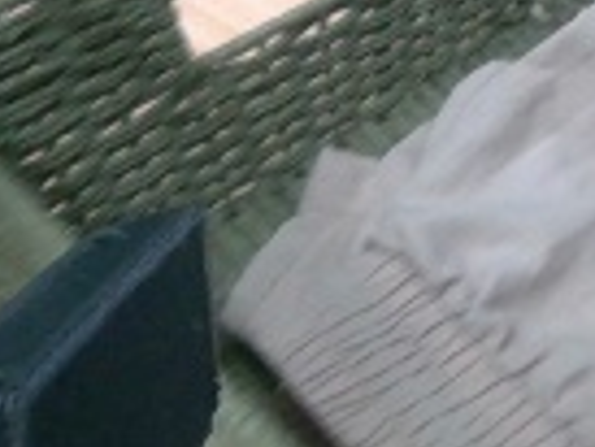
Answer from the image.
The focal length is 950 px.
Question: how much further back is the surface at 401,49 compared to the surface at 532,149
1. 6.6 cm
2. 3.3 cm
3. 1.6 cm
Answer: 1.

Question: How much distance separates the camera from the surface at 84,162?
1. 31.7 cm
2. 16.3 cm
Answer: 1.

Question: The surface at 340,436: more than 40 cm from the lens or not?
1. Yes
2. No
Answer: 2.

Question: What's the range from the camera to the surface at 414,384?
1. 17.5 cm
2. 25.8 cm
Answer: 2.

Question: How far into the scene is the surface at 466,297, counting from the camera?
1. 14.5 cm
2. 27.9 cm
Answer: 2.

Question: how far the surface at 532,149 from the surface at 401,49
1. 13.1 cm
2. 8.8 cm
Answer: 2.

